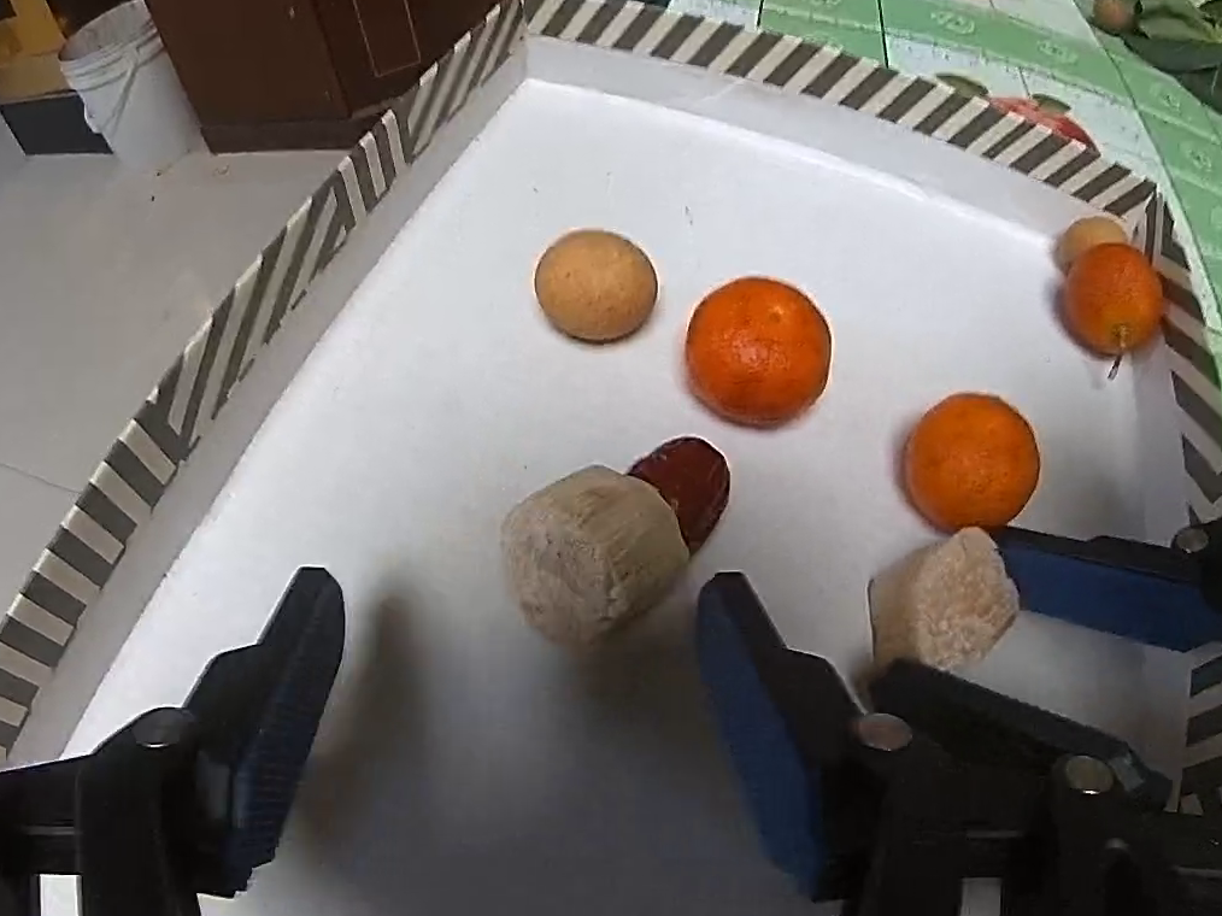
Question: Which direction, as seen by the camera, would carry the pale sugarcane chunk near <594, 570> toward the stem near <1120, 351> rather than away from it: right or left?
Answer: Right

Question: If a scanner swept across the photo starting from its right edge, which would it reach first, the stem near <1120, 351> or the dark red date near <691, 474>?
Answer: The stem

